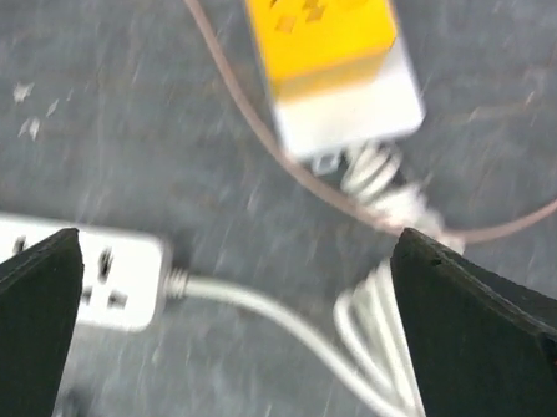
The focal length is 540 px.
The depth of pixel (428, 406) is 12.8 cm.
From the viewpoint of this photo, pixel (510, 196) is 32.8 cm away.
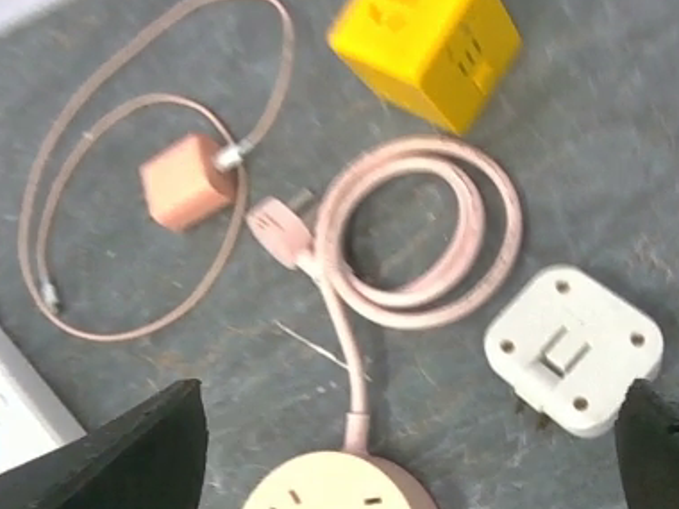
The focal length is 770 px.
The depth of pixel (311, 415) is 39.2 cm.
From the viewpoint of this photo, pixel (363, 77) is 40.0 cm away.
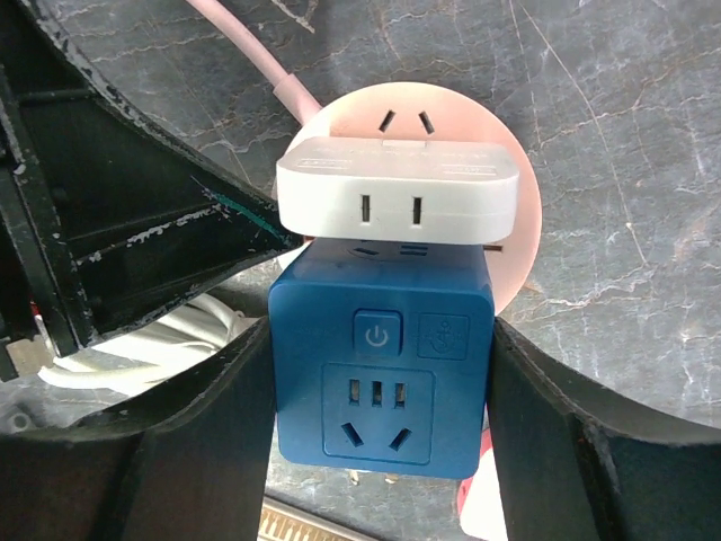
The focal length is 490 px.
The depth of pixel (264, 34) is 19.3 cm.
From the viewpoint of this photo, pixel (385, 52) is 19.0 cm away.
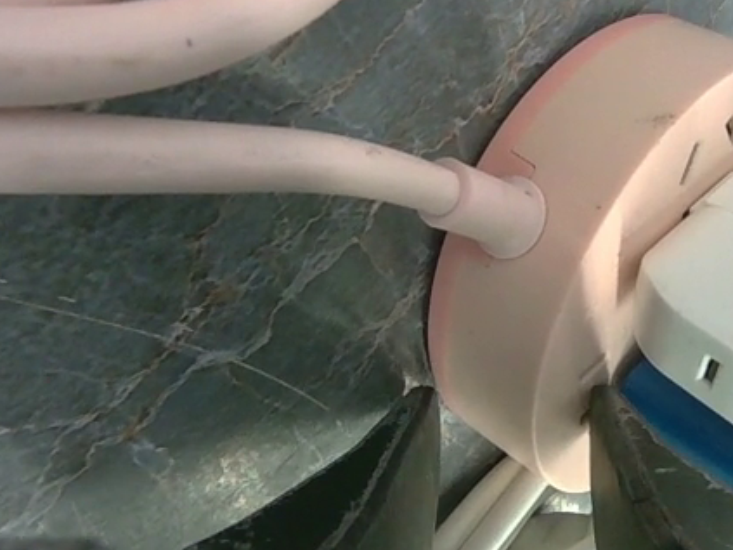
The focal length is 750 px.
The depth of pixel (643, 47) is 12.8 cm.
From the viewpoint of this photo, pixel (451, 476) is 17.6 cm away.
